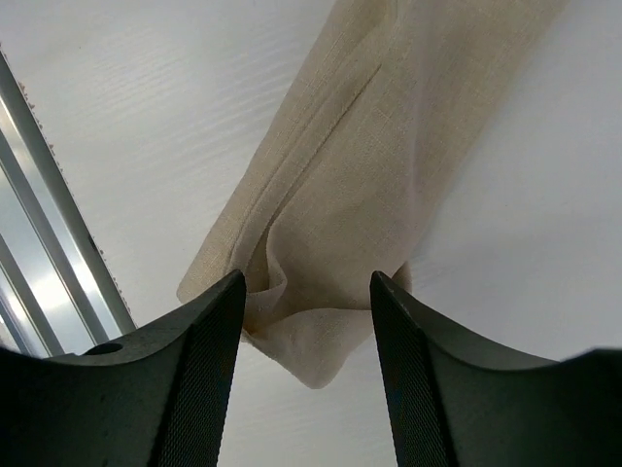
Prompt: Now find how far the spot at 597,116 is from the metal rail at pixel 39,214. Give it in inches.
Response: Approximately 11.2 inches

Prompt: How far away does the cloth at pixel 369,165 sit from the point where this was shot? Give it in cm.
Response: Approximately 16.1 centimeters

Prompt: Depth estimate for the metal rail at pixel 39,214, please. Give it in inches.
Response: Approximately 8.0 inches

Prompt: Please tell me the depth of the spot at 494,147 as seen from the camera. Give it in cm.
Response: Approximately 18.0 centimeters

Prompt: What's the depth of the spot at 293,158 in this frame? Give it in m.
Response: Approximately 0.163 meters

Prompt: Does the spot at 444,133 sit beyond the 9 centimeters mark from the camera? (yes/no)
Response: Yes

